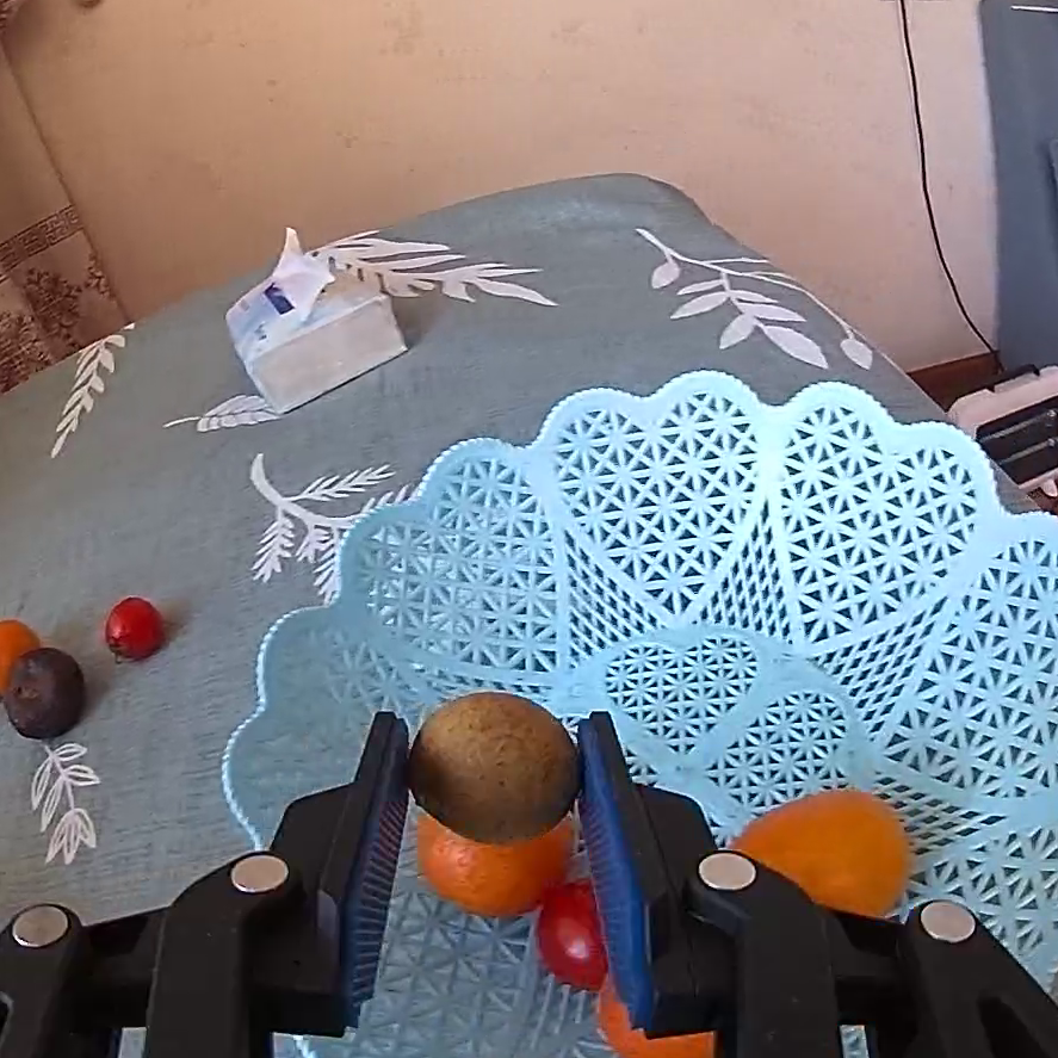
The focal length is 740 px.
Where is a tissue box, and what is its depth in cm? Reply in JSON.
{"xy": [351, 333], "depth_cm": 41.8}
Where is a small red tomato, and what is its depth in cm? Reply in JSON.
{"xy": [569, 941], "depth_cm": 14.7}
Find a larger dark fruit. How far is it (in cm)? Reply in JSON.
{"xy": [47, 684], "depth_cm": 27.4}
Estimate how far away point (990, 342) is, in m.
1.30
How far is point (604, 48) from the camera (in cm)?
96.3
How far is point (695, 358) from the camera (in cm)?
33.5
